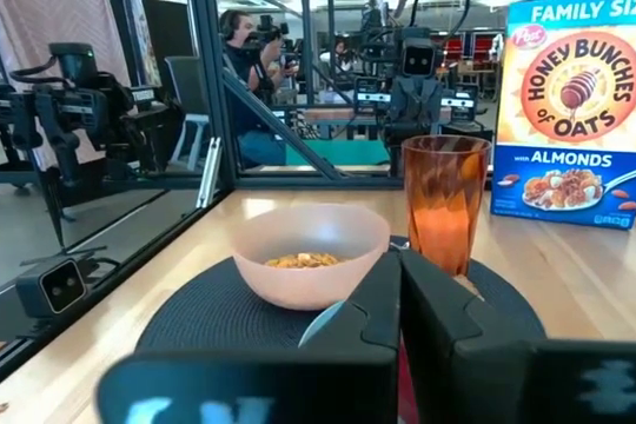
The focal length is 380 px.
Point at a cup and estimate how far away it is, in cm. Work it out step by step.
Position in the image: (444, 158)
Opposite edges: (406, 197), (478, 209)
Size in the image = √((478 - 406)² + (209 - 197)²) = 73 px
Actual size ≈ 7.4 cm
Distance from the camera = focal length × actual size / size in the image = 380 × 7.4 / 73 = 38.5 cm
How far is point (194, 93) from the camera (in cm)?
249.2
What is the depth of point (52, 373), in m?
0.32
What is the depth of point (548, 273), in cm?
45.2
